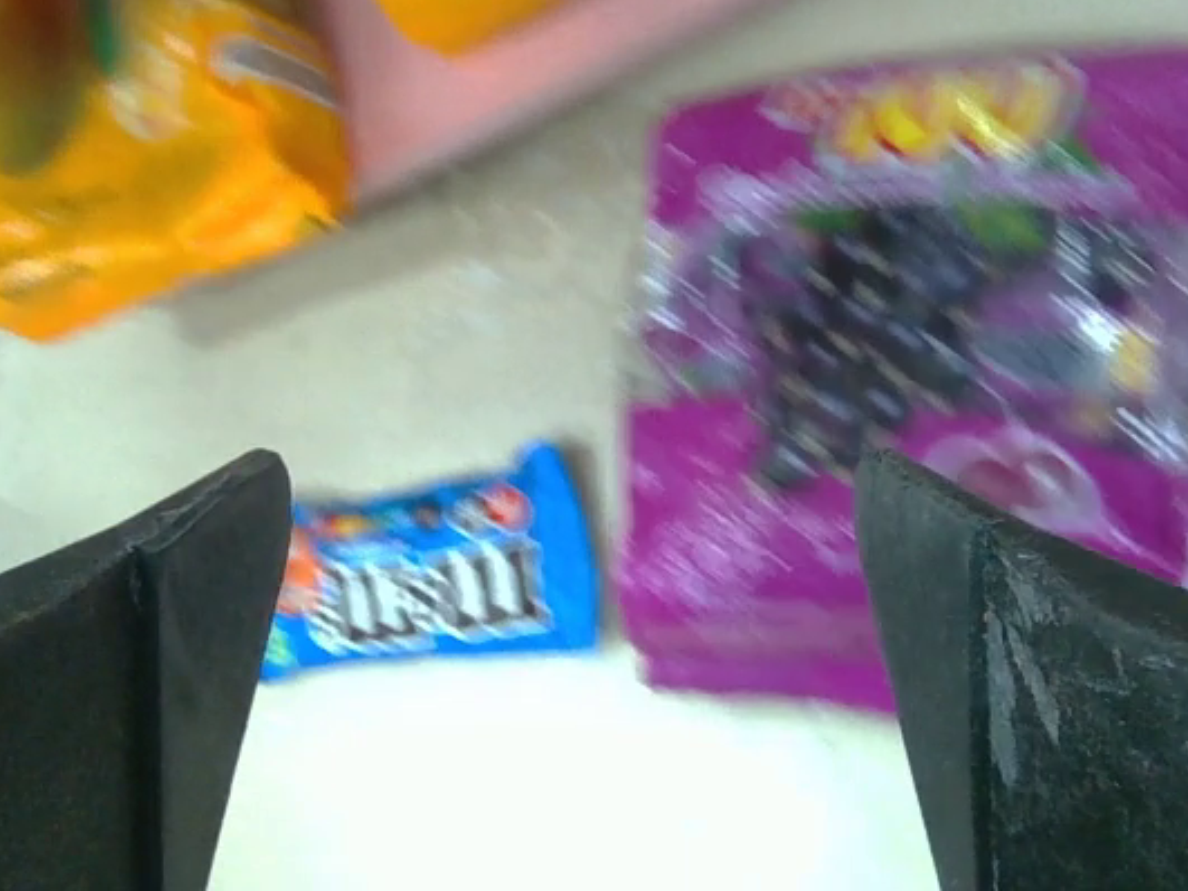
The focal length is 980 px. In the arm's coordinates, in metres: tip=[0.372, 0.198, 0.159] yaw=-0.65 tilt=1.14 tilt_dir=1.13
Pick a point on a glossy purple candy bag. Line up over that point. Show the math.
Glossy purple candy bag: at (943, 269)
Spot straight below the gripper: (727, 501)
Offset right in the image ≈ 0.050 m
Offset up in the image ≈ 0.051 m
Image right, in the arm's axes = (cos(yaw), sin(yaw)) = (cos(-0.65), sin(-0.65)) = (0.796, -0.605)
Image up, in the arm's axes = (-sin(yaw), cos(yaw)) = (0.605, 0.796)
Move = offset right · image right + offset up · image up = 0.050 · (0.796, -0.605) + 0.051 · (0.605, 0.796) = (0.071, 0.010) m
New position = tip + move = (0.372, 0.198) + (0.071, 0.010) = (0.443, 0.208) m
Length of the move = √(0.071² + 0.010²) = 0.072 m
Lined up already (within 0.02 m)? 0.072 ≥ 0.02, so no
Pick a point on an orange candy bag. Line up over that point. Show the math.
Orange candy bag: at (139, 162)
Spot straight below the gripper: (727, 501)
Offset right in the image ≈ -0.188 m
Offset up in the image ≈ 0.113 m
Image right, in the arm's axes = (cos(yaw), sin(yaw)) = (cos(-0.65), sin(-0.65)) = (0.796, -0.605)
Image up, in the arm's axes = (-sin(yaw), cos(yaw)) = (0.605, 0.796)
Move = offset right · image right + offset up · image up = -0.188 · (0.796, -0.605) + 0.113 · (0.605, 0.796) = (-0.081, 0.204) m
New position = tip + move = (0.372, 0.198) + (-0.081, 0.204) = (0.291, 0.402) m
Length of the move = √((-0.081)² + 0.204²) = 0.219 m
Lined up already (within 0.02 m)? 0.219 ≥ 0.02, so no
